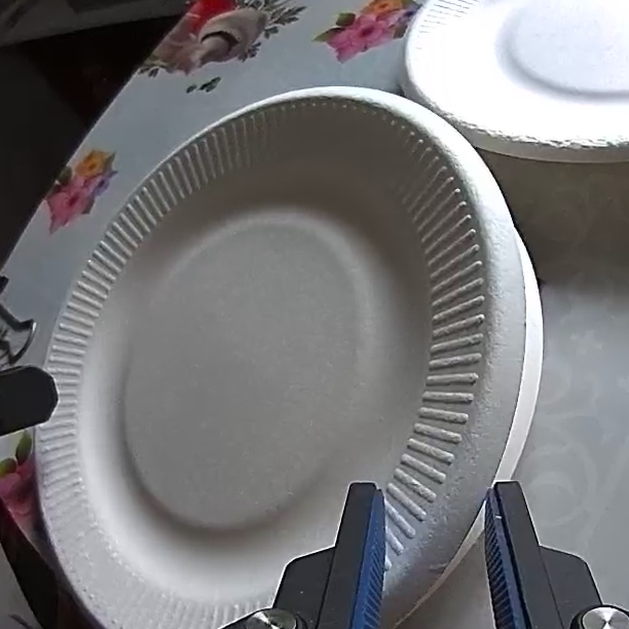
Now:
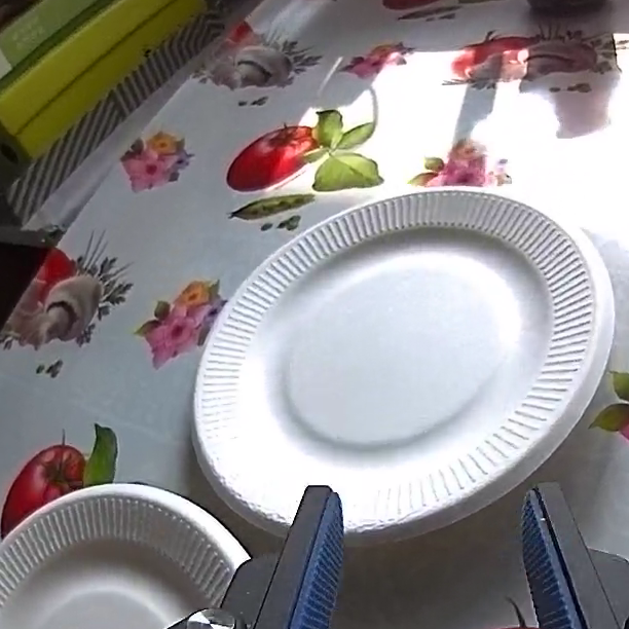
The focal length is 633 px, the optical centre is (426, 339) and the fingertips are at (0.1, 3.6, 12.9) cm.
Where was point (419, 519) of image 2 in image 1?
out of view
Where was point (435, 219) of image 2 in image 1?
out of view
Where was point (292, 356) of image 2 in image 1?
[516, 30]
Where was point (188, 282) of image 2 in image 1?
out of view
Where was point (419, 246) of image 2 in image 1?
out of view
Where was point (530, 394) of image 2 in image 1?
out of view
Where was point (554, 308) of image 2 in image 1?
out of view
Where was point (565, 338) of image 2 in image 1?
out of view
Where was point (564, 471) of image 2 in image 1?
out of view
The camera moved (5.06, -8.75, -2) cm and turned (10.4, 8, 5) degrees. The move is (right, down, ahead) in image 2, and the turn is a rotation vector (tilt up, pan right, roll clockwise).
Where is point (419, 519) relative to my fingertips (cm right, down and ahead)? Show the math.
Match in image 1: out of view, so can't triangulate
Depth: about 18.9 cm
Right of the camera = (x - centre x) * depth / focal length = (419 - 426) * 18.9 / 633 = -0.2 cm
Down from the camera = (y - centre y) * depth / focal length = (519 - 339) * 18.9 / 633 = 5.4 cm
Offset = (right, down, depth) - fingertips = (-0.2, 5.4, 18.9) - (0.1, 3.6, 12.9) = (-0.3, 1.8, 6.0) cm
Between the fingers? no
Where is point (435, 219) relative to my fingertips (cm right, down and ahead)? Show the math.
Match in image 1: out of view, so can't triangulate
Depth: about 29.2 cm
Right of the camera = (x - centre x) * depth / focal length = (435 - 426) * 29.2 / 633 = 0.4 cm
Down from the camera = (y - centre y) * depth / focal length = (219 - 339) * 29.2 / 633 = -5.5 cm
Offset = (right, down, depth) - fingertips = (0.4, -5.5, 29.2) - (0.1, 3.6, 12.9) = (0.3, -9.1, 16.3) cm
Between the fingers? no
